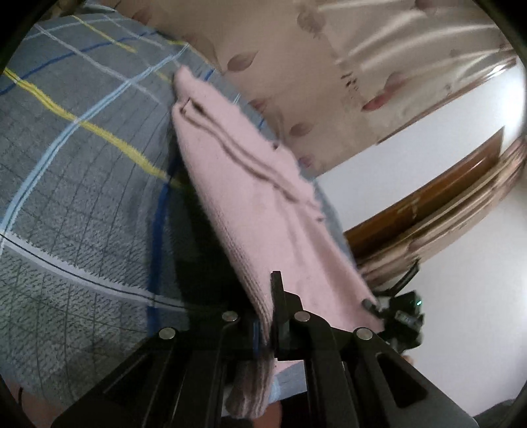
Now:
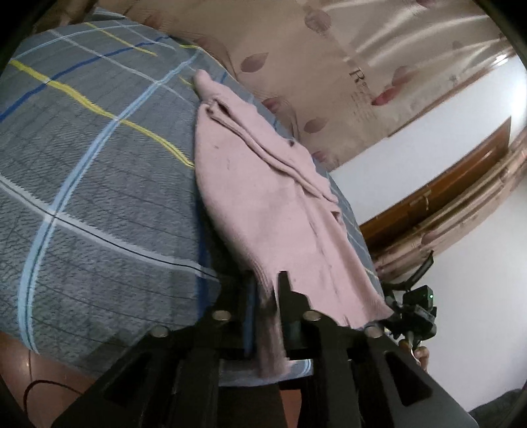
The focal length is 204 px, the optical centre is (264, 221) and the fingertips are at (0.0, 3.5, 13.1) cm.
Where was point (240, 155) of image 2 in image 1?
[213, 158]
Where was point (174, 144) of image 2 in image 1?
[136, 148]
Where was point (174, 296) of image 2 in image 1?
[122, 328]
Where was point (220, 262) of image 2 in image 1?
[175, 288]
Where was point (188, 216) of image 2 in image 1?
[140, 236]
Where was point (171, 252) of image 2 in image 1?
[119, 277]
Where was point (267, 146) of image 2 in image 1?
[247, 149]
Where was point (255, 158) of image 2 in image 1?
[230, 161]
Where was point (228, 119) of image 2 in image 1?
[203, 119]
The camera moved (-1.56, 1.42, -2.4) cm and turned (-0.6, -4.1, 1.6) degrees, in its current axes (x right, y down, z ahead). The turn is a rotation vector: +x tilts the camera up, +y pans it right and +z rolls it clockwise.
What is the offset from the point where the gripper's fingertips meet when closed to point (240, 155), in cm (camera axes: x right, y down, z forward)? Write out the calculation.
In image 1: (213, 158)
Lens distortion: too large to triangulate
Estimated depth: about 25.3 cm
Right of the camera: about -3.1 cm
Down from the camera: about -8.5 cm
Offset = (right, down, depth) - fingertips = (-3.1, -8.5, 25.3) - (0.0, 3.5, 13.1) = (-3.1, -12.0, 12.2) cm
Between the fingers? no
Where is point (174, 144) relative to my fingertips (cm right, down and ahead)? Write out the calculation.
In image 1: (136, 148)
Lens distortion: too large to triangulate
Estimated depth: about 18.0 cm
Right of the camera: about -9.1 cm
Down from the camera: about -7.8 cm
Offset = (right, down, depth) - fingertips = (-9.1, -7.8, 18.0) - (0.0, 3.5, 13.1) = (-9.1, -11.3, 4.9) cm
Between the fingers? no
